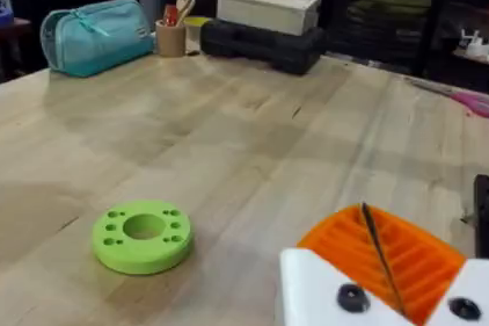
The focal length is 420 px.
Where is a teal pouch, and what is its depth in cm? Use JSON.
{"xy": [95, 36], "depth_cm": 72.2}
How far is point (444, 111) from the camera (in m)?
0.765
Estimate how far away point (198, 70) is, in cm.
80.9
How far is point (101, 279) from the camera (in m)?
0.361
